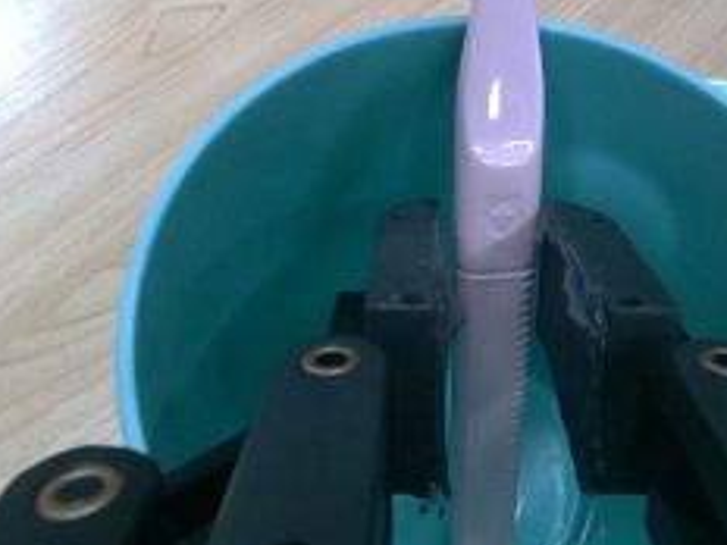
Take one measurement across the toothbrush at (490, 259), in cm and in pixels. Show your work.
Real size ~ 1.1 cm
Opposite edges: (457, 259), (533, 260)
Apparent size = sqrt((533 - 457)**2 + (260 - 259)**2) = 76 px
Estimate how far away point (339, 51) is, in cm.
8.4
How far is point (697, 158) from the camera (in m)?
0.100
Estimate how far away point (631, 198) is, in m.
0.113
